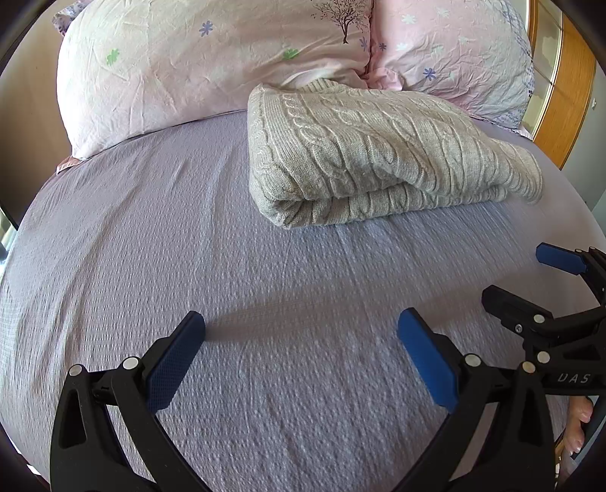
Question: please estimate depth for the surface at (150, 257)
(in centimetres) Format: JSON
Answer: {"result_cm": 13.3}

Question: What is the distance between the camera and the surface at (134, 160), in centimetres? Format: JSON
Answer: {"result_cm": 21.1}

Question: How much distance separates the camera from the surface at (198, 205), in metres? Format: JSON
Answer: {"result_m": 0.158}

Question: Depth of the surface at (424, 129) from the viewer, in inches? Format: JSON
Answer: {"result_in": 5.2}

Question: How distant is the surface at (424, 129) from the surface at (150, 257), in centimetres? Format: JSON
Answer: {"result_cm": 20.8}

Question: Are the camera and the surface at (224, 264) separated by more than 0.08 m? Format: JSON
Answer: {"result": true}

